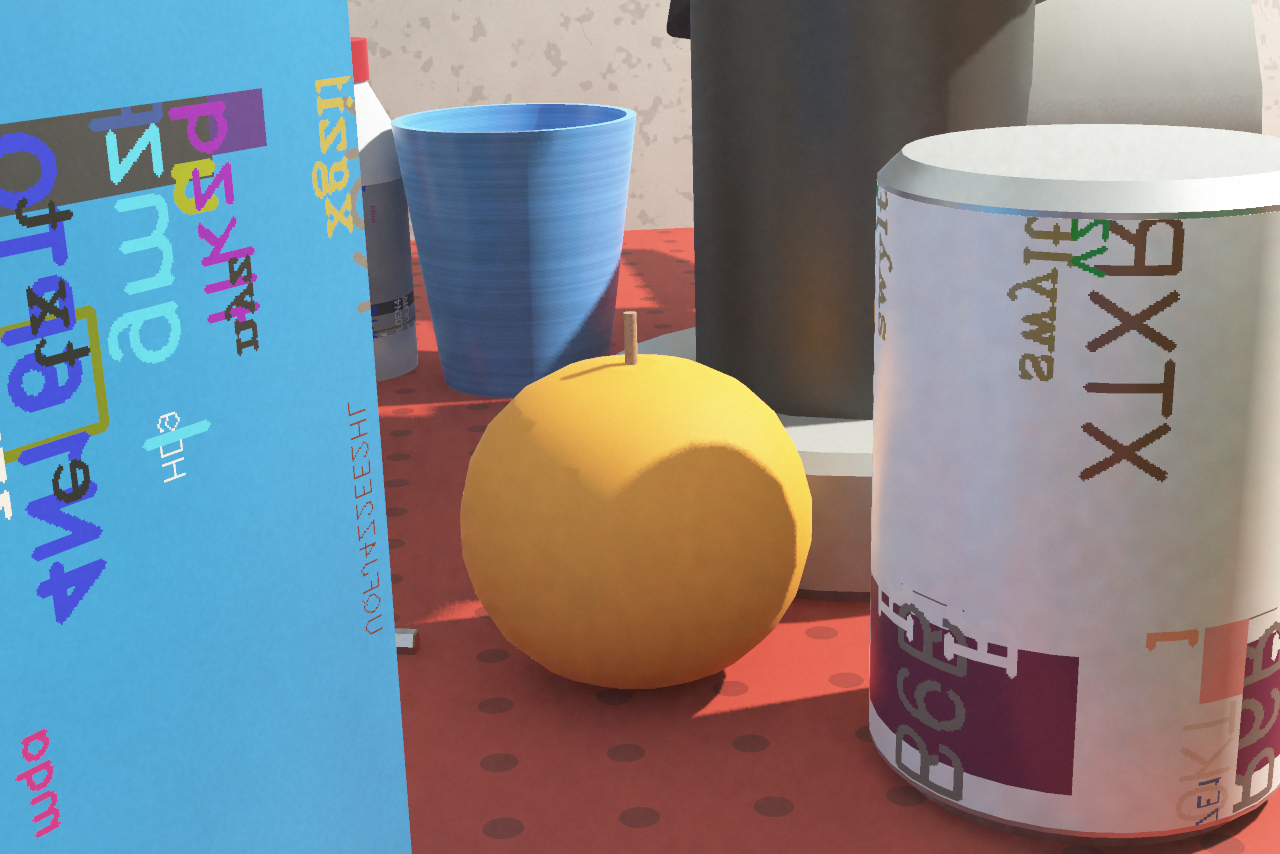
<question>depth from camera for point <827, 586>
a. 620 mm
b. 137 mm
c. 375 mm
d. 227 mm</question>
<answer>c.</answer>
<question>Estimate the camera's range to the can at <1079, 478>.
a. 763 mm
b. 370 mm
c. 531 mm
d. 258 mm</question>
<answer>d.</answer>
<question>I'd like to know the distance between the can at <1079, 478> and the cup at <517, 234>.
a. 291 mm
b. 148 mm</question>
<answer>a.</answer>
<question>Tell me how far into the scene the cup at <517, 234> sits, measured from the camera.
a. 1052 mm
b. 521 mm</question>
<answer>b.</answer>
